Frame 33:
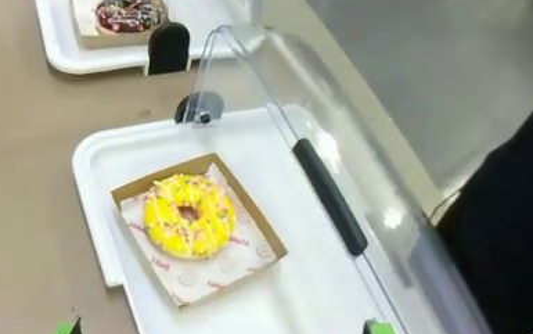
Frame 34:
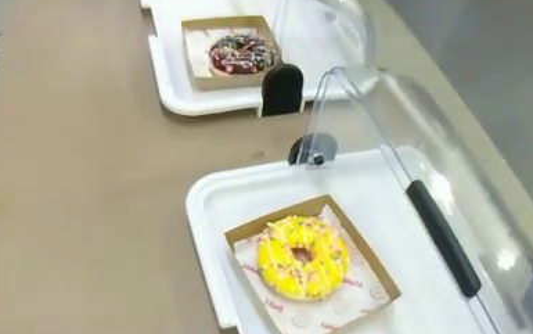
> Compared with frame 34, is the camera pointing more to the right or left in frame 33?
right
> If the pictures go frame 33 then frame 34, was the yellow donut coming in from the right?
no
